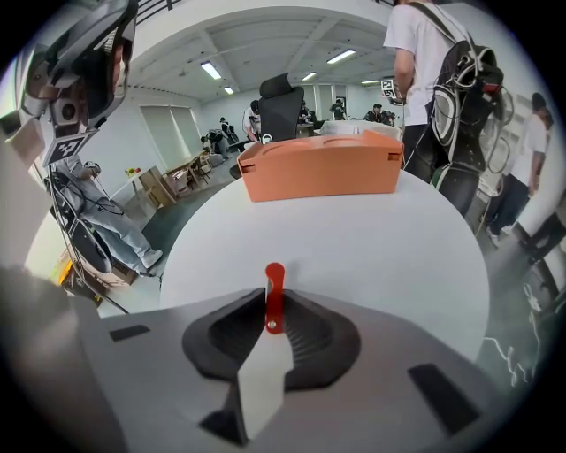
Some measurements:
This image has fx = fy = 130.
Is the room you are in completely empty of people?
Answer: No, several people are there.
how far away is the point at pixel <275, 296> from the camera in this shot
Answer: About 97 mm
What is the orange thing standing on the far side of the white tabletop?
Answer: It looks like an orange box or bin.
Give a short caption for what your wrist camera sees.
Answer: Gripper over a white table in a busy workspace
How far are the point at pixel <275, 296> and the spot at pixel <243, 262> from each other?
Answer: About 72 mm
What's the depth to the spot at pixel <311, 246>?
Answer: About 153 mm
